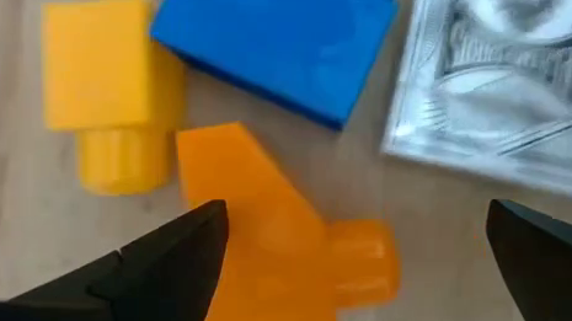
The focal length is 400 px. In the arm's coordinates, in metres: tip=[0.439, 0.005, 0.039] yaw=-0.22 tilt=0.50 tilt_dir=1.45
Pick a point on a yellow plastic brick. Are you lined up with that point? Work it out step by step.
Yellow plastic brick: at (108, 86)
Where the gripper would land: (355, 214)
Offset right in the picture ≈ -0.072 m
Offset up in the picture ≈ 0.036 m
Picture right, in the arm's axes = (cos(yaw), sin(yaw)) = (cos(-0.22), sin(-0.22)) = (0.976, -0.218)
Picture up, in the arm's axes = (-sin(yaw), cos(yaw)) = (0.218, 0.976)
Move = offset right * picture right + offset up * picture up = -0.072 * (0.976, -0.218) + 0.036 * (0.218, 0.976) = (-0.062, 0.051) m
Goal = tip + move = (0.439, 0.005) + (-0.062, 0.051) = (0.377, 0.056) m
Distance to move = sqrt((-0.062)^2 + 0.051^2) = 0.080 m
Lined up (within 0.02 m)? 0.080 >= 0.02, so no
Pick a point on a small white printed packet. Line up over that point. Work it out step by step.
Small white printed packet: at (523, 57)
Where the gripper would land: (355, 214)
Offset right in the picture ≈ 0.053 m
Offset up in the picture ≈ 0.048 m
Picture right, in the arm's axes = (cos(yaw), sin(yaw)) = (cos(-0.22), sin(-0.22)) = (0.976, -0.218)
Picture up, in the arm's axes = (-sin(yaw), cos(yaw)) = (0.218, 0.976)
Move = offset right * picture right + offset up * picture up = 0.053 * (0.976, -0.218) + 0.048 * (0.218, 0.976) = (0.062, 0.035) m
Goal = tip + move = (0.439, 0.005) + (0.062, 0.035) = (0.501, 0.040) m
Distance to move = sqrt(0.062^2 + 0.035^2) = 0.071 m
Lined up already (within 0.02 m)? 0.071 >= 0.02, so no
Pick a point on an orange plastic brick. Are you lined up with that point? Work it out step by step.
Orange plastic brick: at (279, 246)
Where the gripper would land: (355, 214)
Offset right in the picture ≈ -0.021 m
Offset up in the picture ≈ -0.009 m
Picture right, in the arm's axes = (cos(yaw), sin(yaw)) = (cos(-0.22), sin(-0.22)) = (0.976, -0.218)
Picture up, in the arm's axes = (-sin(yaw), cos(yaw)) = (0.218, 0.976)
Move = offset right * picture right + offset up * picture up = -0.021 * (0.976, -0.218) + (-0.009) * (0.218, 0.976) = (-0.022, -0.004) m
Goal = tip + move = (0.439, 0.005) + (-0.022, -0.004) = (0.417, 0.001) m
Distance to move = sqrt((-0.022)^2 + (-0.004)^2) = 0.022 m
Lined up (within 0.02 m)? 0.022 >= 0.02, so no
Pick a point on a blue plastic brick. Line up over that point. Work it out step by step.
Blue plastic brick: at (277, 19)
Where the gripper would land: (355, 214)
Offset right in the picture ≈ -0.022 m
Offset up in the picture ≈ 0.056 m
Picture right, in the arm's axes = (cos(yaw), sin(yaw)) = (cos(-0.22), sin(-0.22)) = (0.976, -0.218)
Picture up, in the arm's axes = (-sin(yaw), cos(yaw)) = (0.218, 0.976)
Move = offset right * picture right + offset up * picture up = -0.022 * (0.976, -0.218) + 0.056 * (0.218, 0.976) = (-0.009, 0.059) m
Goal = tip + move = (0.439, 0.005) + (-0.009, 0.059) = (0.430, 0.064) m
Distance to move = sqrt((-0.009)^2 + 0.059^2) = 0.060 m
Lined up already (within 0.02 m)? 0.060 >= 0.02, so no
